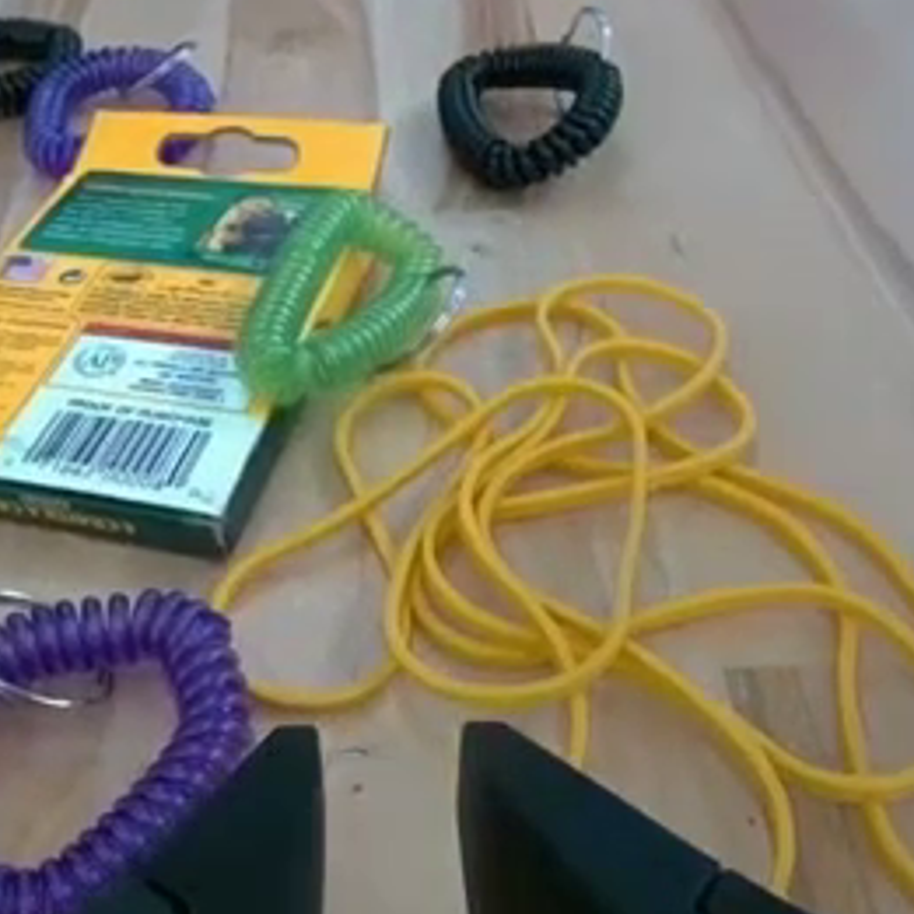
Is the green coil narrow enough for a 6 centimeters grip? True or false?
True
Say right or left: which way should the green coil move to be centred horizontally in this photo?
Right
